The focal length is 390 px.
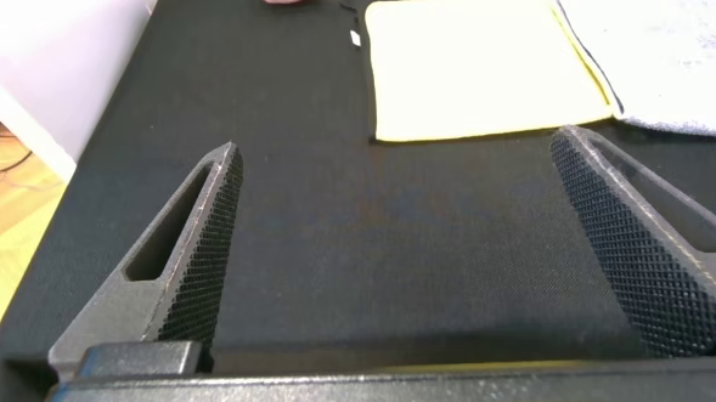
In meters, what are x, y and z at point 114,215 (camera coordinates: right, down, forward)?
(-0.230, 0.014, 0.360)

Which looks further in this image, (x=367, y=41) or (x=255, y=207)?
(x=367, y=41)

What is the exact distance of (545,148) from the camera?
400mm

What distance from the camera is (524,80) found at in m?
0.456

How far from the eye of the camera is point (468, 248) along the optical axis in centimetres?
34.0

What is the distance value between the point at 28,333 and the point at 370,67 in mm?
417

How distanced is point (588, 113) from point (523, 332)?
0.848ft

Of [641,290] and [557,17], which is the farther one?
[557,17]

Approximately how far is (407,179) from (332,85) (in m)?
0.164

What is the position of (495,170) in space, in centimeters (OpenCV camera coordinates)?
(13.4, -3.0, 39.0)

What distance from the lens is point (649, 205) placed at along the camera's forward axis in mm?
93

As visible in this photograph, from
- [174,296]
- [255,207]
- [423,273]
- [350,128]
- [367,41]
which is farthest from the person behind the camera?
[367,41]

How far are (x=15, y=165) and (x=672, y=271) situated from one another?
4.786ft

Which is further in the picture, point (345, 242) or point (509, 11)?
point (509, 11)

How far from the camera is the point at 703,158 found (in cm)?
38.6

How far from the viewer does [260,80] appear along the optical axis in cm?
47.8

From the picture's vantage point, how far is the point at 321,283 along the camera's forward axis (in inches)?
12.61

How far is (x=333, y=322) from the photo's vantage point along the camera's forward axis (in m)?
0.302

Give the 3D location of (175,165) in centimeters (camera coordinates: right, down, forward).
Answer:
(-18.9, -3.6, 39.6)

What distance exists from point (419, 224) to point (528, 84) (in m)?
0.229

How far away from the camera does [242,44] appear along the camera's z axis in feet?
1.716

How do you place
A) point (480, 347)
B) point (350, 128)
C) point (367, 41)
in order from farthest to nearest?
point (367, 41)
point (350, 128)
point (480, 347)

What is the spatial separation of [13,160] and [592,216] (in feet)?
4.792
